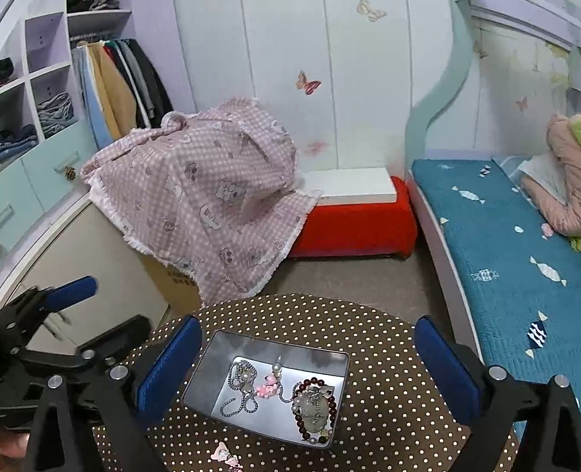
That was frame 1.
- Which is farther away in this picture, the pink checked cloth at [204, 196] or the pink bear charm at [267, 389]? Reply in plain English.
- The pink checked cloth is deeper.
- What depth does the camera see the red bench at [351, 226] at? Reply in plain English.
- Close to 1.21 m.
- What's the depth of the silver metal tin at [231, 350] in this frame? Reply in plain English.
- Approximately 0.28 m.
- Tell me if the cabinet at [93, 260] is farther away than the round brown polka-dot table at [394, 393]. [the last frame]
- yes
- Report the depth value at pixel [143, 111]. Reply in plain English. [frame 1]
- Depth: 1.02 m.
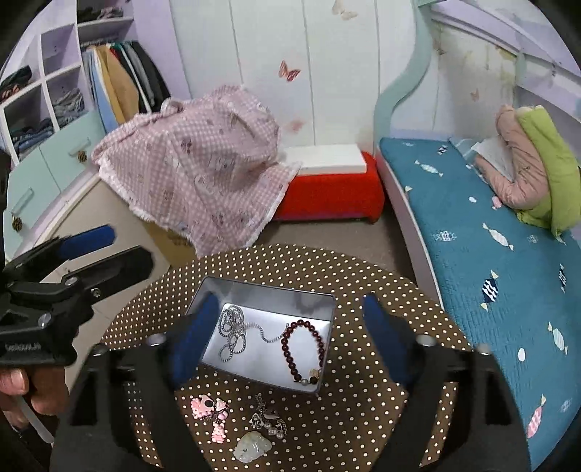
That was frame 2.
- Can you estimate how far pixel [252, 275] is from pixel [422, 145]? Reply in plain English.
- I'd say 1.32 m.
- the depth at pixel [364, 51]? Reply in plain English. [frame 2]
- 0.87 m, roughly.
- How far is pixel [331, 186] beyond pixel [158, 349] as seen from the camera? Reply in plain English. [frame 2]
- Depth difference is 1.08 m.
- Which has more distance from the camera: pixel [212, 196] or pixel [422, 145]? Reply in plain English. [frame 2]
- I'd go with pixel [422, 145].
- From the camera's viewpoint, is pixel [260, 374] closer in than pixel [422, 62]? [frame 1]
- yes
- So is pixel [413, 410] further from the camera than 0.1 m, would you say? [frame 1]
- yes
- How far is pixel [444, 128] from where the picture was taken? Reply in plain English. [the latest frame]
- Roughly 1.09 m.
